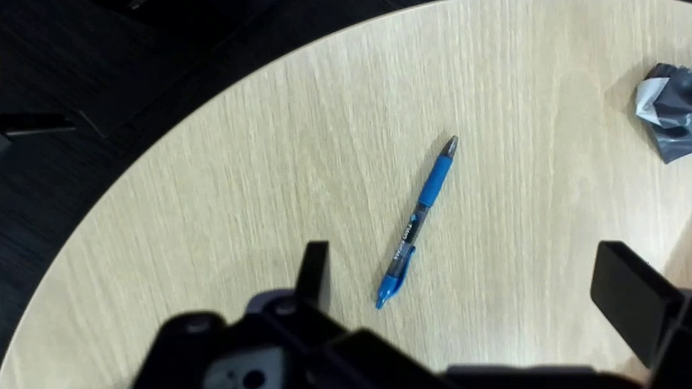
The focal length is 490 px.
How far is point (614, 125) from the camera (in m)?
0.37
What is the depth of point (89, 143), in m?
1.00
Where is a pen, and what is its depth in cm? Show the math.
Location: (415, 224)
Edges: (380, 308), (454, 136)
Apparent size = sqrt((454 - 380)^2 + (308 - 136)^2) = 187 px
True size: about 13.8 cm
Distance from the camera = focal length * true size / apparent size = 490 * 13.8 / 187 = 36.2 cm
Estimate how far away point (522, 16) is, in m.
0.34
